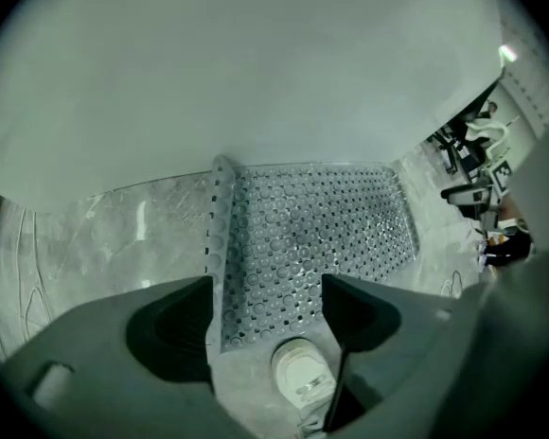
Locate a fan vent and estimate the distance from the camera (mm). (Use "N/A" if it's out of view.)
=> N/A
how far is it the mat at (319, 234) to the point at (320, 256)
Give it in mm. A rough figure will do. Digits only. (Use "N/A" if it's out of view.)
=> 49
